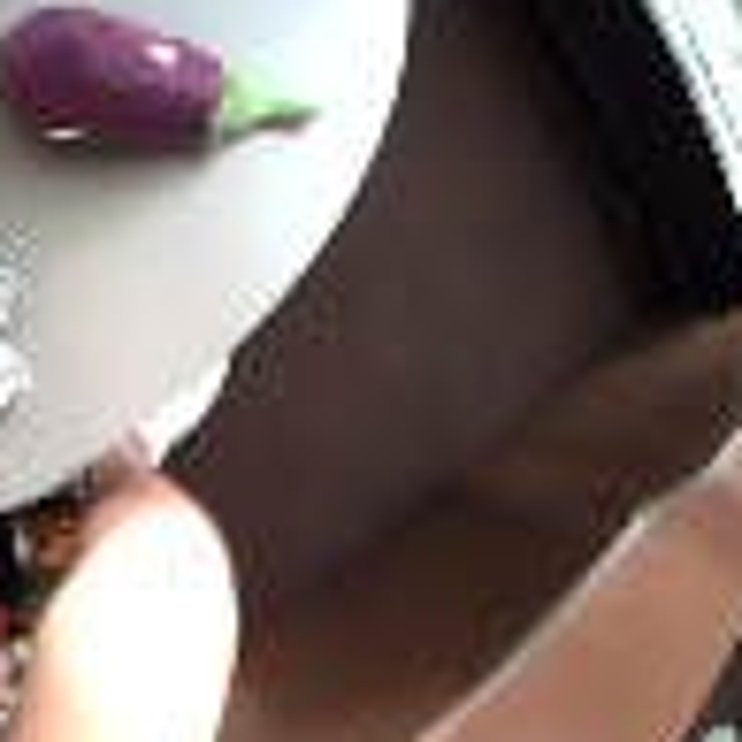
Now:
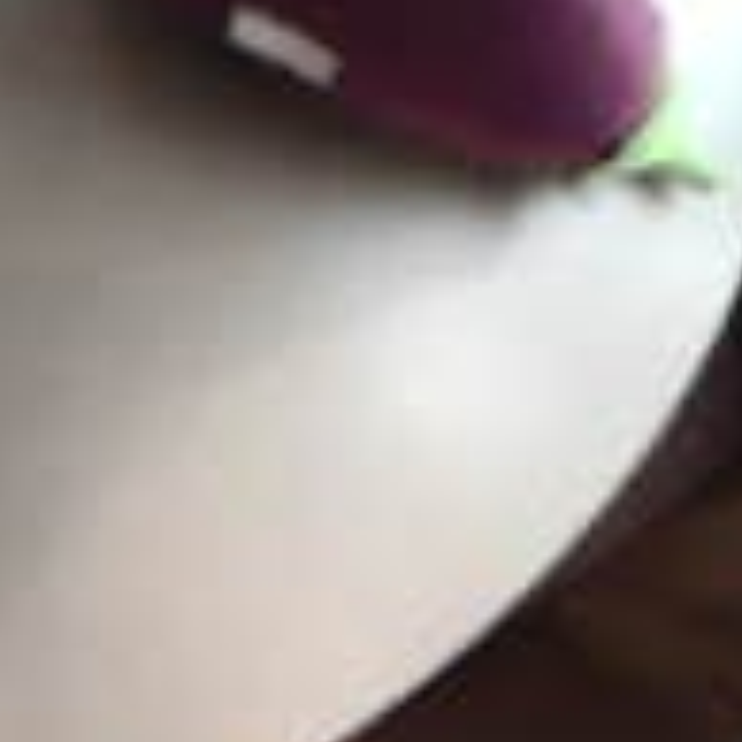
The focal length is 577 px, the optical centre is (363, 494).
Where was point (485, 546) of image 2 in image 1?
[210, 297]
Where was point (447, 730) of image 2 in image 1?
[372, 580]
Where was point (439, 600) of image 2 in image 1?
[188, 326]
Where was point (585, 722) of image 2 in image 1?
[480, 547]
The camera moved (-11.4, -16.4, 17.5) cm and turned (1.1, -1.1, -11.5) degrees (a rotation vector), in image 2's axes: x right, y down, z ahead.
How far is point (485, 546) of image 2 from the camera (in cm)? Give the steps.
Same point in image 1: (210, 297)
Lens distortion: too large to triangulate
Estimated depth ≈ 20.7 cm
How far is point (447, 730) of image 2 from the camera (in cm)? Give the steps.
Same point in image 1: (372, 580)
Lens distortion: too large to triangulate
Estimated depth ≈ 75.3 cm
